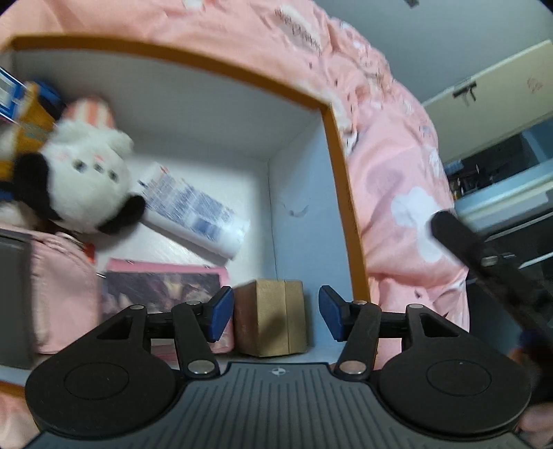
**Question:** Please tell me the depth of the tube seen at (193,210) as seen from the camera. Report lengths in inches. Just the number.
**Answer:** 8.8

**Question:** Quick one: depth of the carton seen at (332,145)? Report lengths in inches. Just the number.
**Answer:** 8.7

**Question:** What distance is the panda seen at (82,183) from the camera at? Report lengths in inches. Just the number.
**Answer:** 5.1

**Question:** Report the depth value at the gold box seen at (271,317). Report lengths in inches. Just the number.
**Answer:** 7.4

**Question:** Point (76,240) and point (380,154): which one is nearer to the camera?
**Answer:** point (76,240)

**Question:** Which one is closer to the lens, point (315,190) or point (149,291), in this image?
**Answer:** point (149,291)

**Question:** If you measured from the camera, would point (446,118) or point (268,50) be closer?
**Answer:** point (268,50)

